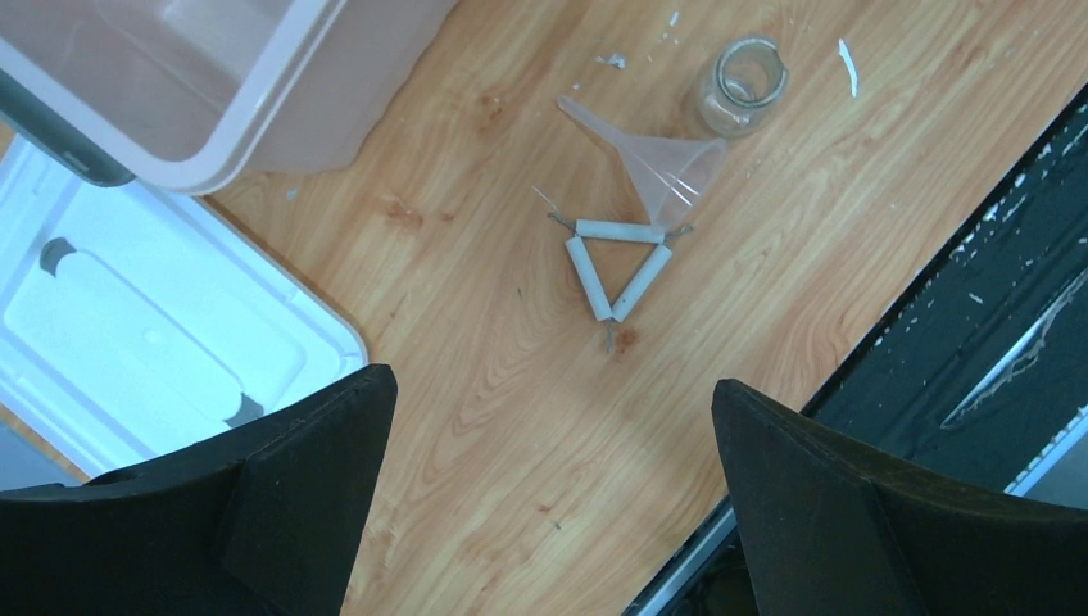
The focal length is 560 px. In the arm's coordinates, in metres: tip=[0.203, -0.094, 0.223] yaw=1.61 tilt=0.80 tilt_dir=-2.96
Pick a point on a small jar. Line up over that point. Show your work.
Small jar: at (742, 82)
Spot straight below the gripper: (601, 316)
Offset right in the picture ≈ 0.070 m
Offset up in the picture ≈ 0.123 m
Picture right, in the arm's axes = (cos(yaw), sin(yaw)) = (cos(1.61), sin(1.61)) = (-0.039, 0.999)
Picture up, in the arm's axes = (-sin(yaw), cos(yaw)) = (-0.999, -0.039)
Move = offset right × picture right + offset up × picture up = 0.070 × (-0.039, 0.999) + 0.123 × (-0.999, -0.039) = (-0.126, 0.065) m
Goal = tip + move = (0.203, -0.094) + (-0.126, 0.065) = (0.077, -0.029) m
Length of the move = √((-0.126)² + 0.065²) = 0.142 m
Lined up to begin with (within 0.02 m)? 0.142 ≥ 0.02, so no
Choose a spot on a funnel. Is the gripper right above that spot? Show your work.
Funnel: at (674, 166)
Spot straight below the gripper: (601, 316)
Offset right in the picture ≈ 0.041 m
Offset up in the picture ≈ 0.090 m
Picture right, in the arm's axes = (cos(yaw), sin(yaw)) = (cos(1.61), sin(1.61)) = (-0.039, 0.999)
Picture up, in the arm's axes = (-sin(yaw), cos(yaw)) = (-0.999, -0.039)
Move = offset right × picture right + offset up × picture up = 0.041 × (-0.039, 0.999) + 0.090 × (-0.999, -0.039) = (-0.092, 0.037) m
Goal = tip + move = (0.203, -0.094) + (-0.092, 0.037) = (0.111, -0.057) m
Length of the move = √((-0.092)² + 0.037²) = 0.099 m
Lined up (within 0.02 m)? 0.099 ≥ 0.02, so no
